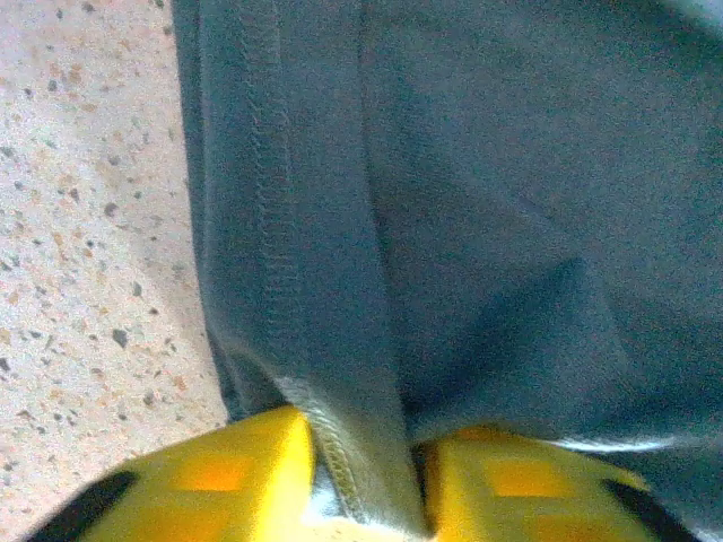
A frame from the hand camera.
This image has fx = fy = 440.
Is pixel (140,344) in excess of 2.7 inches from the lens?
Yes

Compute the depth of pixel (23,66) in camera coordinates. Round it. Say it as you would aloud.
Four inches

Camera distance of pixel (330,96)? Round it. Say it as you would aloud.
Three inches

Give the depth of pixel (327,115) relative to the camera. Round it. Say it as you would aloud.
Three inches

